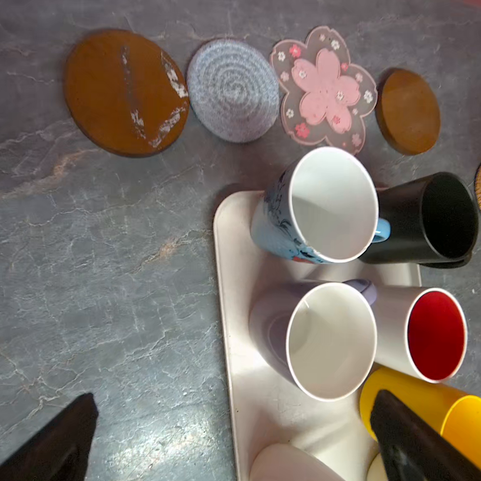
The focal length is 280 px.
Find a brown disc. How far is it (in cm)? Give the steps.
Location: (127, 101)
Edges: (85, 133), (165, 53)
Size in pixels = √((165 - 85)² + (133 - 53)²) = 113 px
Real size ≈ 10.8 cm
Depth = focal length × real size / size in pixels = 280 × 10.8 / 113 = 26.8 cm
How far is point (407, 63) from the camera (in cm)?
40.4
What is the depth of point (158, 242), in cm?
26.9
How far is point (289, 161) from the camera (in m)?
0.326
